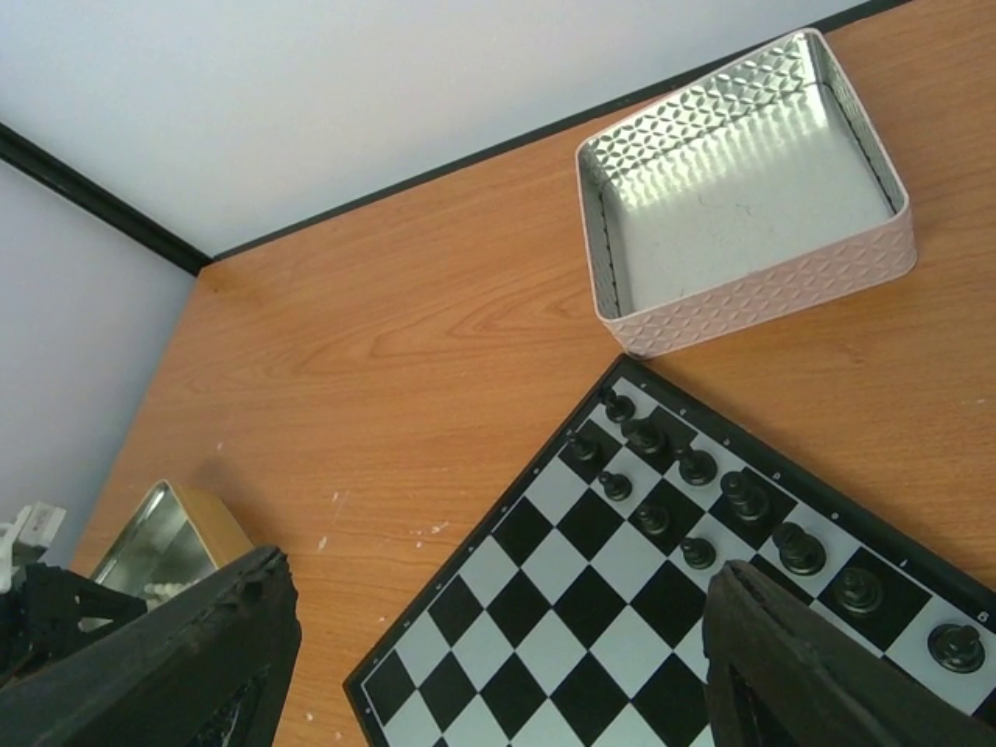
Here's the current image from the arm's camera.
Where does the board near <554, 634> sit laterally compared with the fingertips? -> right by 2.8 cm
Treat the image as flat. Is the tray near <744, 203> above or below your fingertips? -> above
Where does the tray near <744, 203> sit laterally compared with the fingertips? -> right by 15.8 cm
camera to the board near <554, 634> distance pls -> 33.0 cm
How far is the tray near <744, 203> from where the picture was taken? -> 40.3 cm
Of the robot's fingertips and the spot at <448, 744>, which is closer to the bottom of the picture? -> the spot at <448, 744>
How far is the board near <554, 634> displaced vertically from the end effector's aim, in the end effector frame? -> down by 20.7 cm
